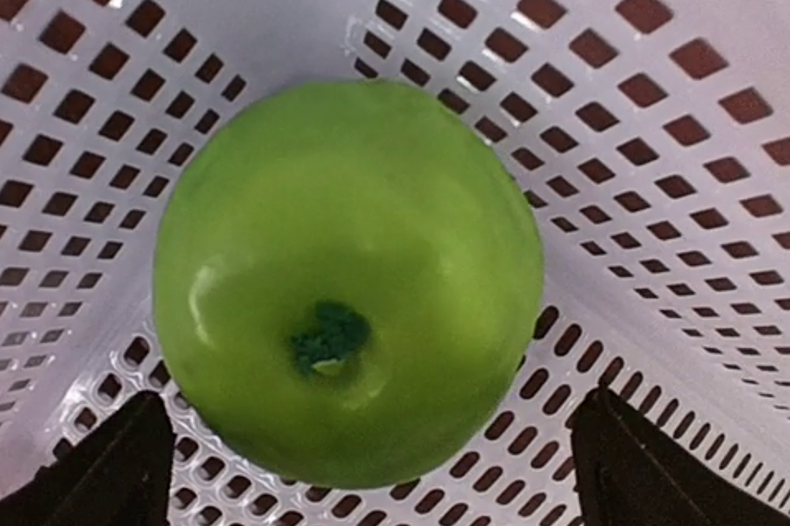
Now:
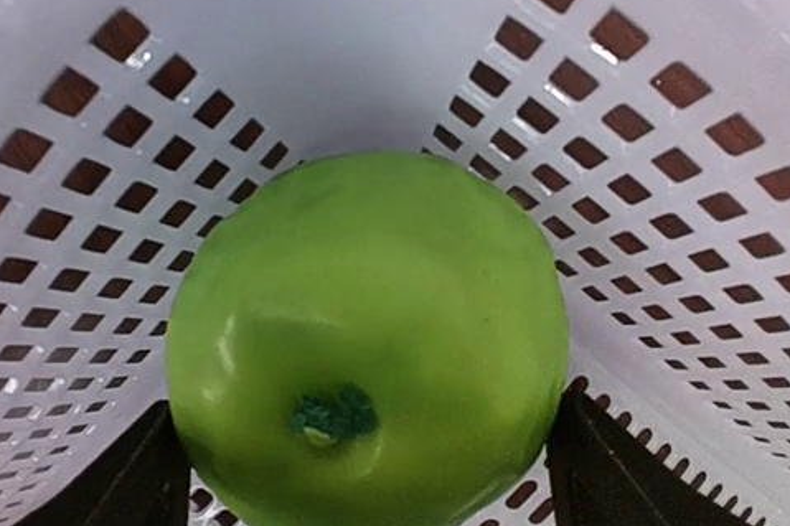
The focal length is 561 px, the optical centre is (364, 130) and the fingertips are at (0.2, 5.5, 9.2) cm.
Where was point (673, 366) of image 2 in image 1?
[643, 295]
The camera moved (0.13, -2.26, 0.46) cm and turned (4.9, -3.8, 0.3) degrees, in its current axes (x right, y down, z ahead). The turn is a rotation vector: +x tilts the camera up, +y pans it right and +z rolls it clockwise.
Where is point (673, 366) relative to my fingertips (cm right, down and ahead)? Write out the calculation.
Same point in image 1: (643, 295)
Lens distortion: too large to triangulate
Depth by eye ~ 12.5 cm
Right of the camera ~ 8.3 cm
Down from the camera ~ 6.3 cm
From the fingertips = (right, down, depth) - fingertips = (8.3, 6.3, 12.5) - (0.2, 5.5, 9.2) = (8.1, 0.8, 3.3) cm
Is that point where the fingertips would close? no
